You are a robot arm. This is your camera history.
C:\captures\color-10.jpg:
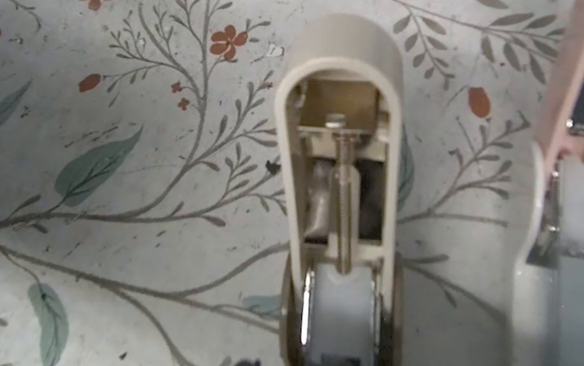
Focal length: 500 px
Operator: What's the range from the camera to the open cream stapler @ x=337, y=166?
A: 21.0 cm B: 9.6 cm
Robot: B: 9.6 cm
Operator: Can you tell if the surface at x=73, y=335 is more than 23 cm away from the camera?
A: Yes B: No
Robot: B: No
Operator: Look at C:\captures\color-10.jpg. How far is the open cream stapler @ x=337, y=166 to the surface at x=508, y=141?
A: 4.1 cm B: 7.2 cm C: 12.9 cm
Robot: B: 7.2 cm
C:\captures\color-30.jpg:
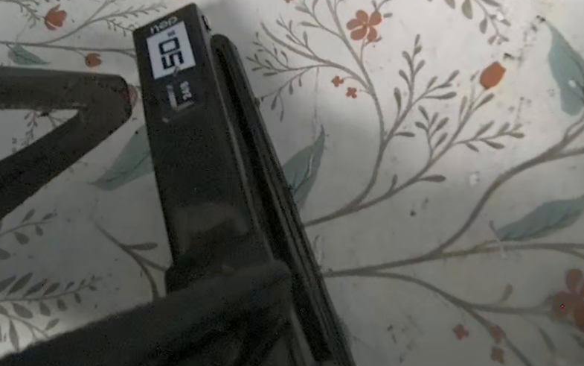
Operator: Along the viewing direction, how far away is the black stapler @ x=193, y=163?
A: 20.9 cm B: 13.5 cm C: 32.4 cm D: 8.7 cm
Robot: B: 13.5 cm
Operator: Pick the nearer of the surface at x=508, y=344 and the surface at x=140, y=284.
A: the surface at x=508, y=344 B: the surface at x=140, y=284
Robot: A: the surface at x=508, y=344
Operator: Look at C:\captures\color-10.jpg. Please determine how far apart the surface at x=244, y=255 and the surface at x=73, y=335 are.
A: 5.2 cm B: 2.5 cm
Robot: A: 5.2 cm
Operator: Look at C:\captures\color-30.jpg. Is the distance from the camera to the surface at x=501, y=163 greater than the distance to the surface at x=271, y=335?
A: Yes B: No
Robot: A: Yes
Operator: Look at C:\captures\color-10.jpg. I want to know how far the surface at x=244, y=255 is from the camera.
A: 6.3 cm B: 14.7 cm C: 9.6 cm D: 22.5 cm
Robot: B: 14.7 cm
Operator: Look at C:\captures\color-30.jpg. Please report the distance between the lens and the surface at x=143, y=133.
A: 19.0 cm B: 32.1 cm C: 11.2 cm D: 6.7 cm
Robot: A: 19.0 cm
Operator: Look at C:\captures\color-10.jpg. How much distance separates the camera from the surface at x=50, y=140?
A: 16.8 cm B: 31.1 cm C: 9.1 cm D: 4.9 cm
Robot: A: 16.8 cm
